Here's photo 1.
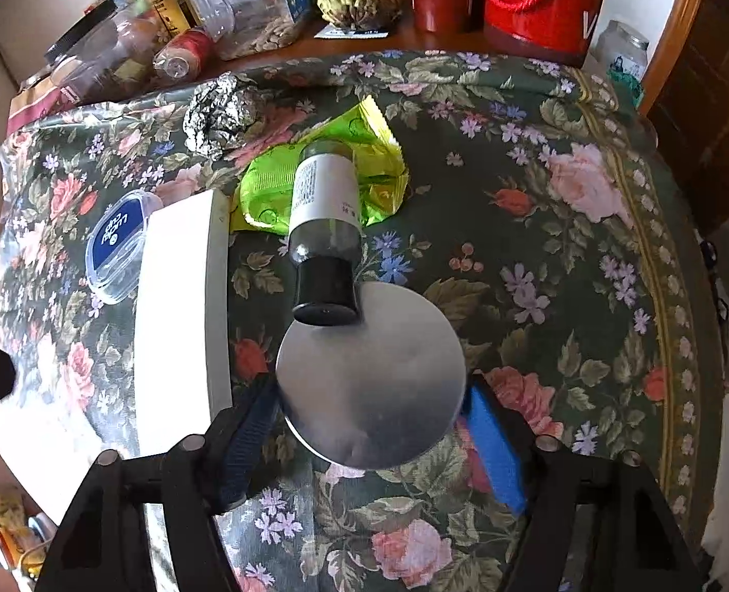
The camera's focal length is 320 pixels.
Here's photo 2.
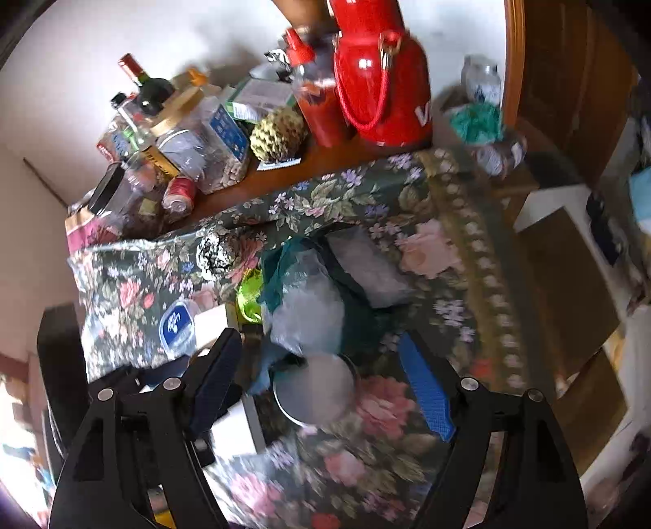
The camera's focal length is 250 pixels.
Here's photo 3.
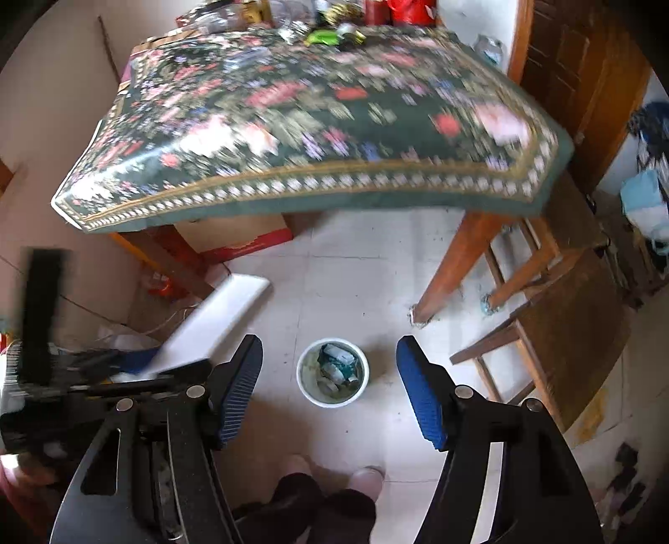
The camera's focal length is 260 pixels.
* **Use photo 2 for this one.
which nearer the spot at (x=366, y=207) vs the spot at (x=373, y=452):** the spot at (x=373, y=452)
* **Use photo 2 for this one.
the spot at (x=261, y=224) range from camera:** 29.6 cm
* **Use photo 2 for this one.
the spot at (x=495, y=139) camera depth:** 39.4 cm
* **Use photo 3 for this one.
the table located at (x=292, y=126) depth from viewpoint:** 18.0 cm
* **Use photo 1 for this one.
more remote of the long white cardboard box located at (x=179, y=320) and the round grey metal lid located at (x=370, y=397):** the long white cardboard box
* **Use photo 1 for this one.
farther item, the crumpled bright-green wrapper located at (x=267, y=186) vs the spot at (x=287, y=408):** the crumpled bright-green wrapper located at (x=267, y=186)
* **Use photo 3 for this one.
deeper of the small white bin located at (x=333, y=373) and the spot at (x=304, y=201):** the small white bin located at (x=333, y=373)
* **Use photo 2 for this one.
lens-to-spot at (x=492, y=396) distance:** 6.2 cm
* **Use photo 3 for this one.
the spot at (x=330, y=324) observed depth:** 85.2 cm
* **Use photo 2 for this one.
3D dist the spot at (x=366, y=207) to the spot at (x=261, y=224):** 12.6 cm
